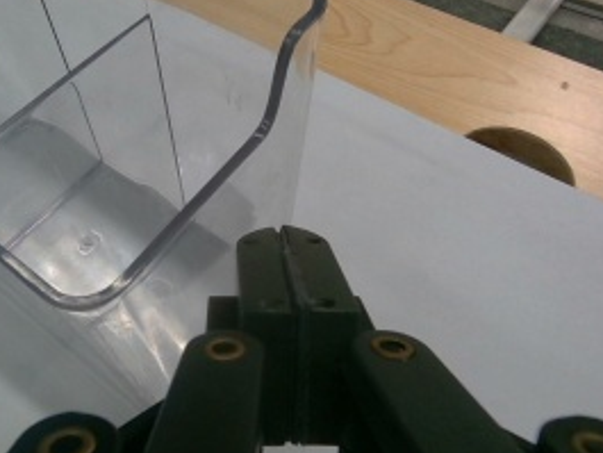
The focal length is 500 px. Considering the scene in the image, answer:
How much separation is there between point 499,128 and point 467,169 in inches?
2.16

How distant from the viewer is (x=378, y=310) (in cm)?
15.9

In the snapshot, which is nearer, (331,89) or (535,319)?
(535,319)

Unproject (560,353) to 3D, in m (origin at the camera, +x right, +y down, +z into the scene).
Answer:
(0.076, 0.038, 0.158)

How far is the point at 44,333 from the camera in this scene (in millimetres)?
142

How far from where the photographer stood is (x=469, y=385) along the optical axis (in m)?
0.15

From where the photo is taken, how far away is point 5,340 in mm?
140

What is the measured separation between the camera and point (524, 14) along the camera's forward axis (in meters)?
1.24

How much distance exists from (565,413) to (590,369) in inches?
0.66

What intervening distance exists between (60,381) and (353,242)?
0.337ft

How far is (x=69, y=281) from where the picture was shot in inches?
6.20

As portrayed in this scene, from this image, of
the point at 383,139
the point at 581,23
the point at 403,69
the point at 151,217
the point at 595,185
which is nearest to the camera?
the point at 151,217

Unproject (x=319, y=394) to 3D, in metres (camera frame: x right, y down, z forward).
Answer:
(0.003, 0.027, 0.079)

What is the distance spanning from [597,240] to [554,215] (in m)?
0.01

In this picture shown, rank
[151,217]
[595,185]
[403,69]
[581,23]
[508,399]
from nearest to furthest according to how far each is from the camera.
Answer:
[508,399] → [151,217] → [595,185] → [403,69] → [581,23]

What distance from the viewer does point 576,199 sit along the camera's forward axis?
19.1 centimetres

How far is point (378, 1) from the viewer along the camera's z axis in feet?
0.92

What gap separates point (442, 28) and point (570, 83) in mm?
66

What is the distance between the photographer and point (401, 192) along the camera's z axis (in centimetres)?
18.5

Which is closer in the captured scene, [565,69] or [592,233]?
[592,233]

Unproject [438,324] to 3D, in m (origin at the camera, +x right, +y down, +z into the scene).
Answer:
(0.041, 0.030, 0.159)

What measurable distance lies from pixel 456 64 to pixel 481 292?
0.445ft

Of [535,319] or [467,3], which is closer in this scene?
[535,319]
